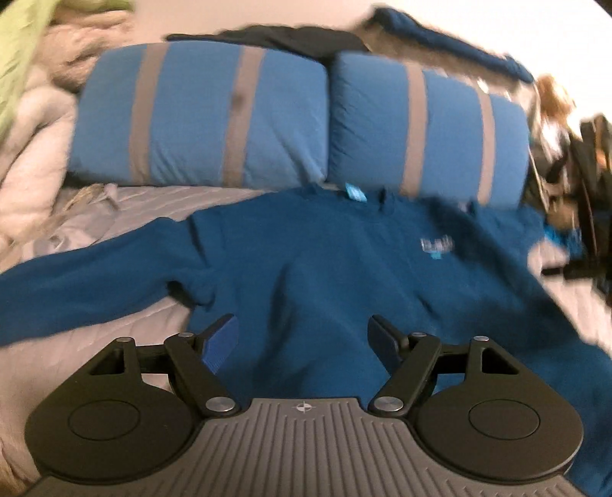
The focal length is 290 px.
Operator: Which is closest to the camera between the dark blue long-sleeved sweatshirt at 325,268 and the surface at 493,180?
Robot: the dark blue long-sleeved sweatshirt at 325,268
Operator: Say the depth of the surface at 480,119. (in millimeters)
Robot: 547 mm
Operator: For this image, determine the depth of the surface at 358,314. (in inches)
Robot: 10.9 in
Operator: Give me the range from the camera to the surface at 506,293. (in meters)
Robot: 0.331 m
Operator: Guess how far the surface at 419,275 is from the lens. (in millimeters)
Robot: 359 mm
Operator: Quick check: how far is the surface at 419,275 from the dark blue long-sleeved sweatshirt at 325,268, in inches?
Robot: 5.1 in
